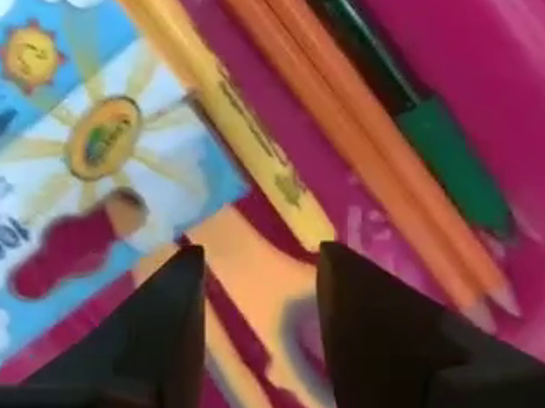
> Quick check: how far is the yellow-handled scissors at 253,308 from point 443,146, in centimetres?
About 5.8 cm.
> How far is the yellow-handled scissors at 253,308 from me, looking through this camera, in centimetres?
About 13.9 cm.
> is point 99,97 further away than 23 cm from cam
No.
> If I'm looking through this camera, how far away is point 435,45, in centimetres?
About 12.5 cm.
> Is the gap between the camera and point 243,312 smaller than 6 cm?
No.
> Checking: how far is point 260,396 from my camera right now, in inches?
About 5.7 in.
